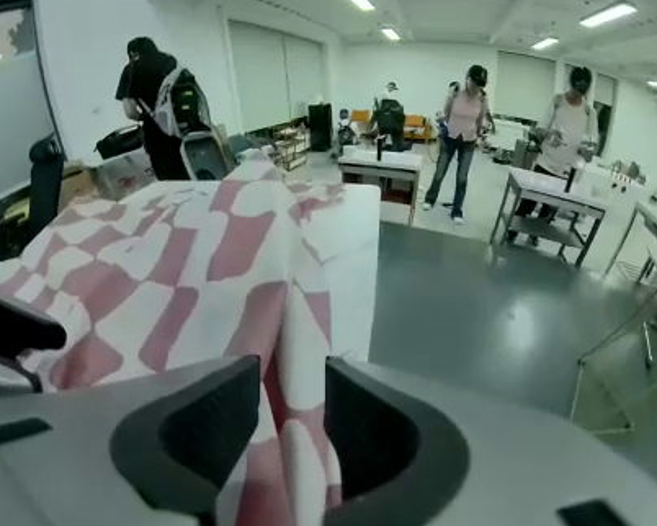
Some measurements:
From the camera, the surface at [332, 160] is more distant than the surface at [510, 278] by 3.2 m.
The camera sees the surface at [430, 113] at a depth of 5.3 m.
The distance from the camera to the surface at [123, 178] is 1.7 m.
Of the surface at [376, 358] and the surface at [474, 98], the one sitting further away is the surface at [474, 98].
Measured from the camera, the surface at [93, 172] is 1.5 m away.
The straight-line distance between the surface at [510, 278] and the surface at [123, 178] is 3.2 m.
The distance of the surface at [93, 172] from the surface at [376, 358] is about 2.6 m.
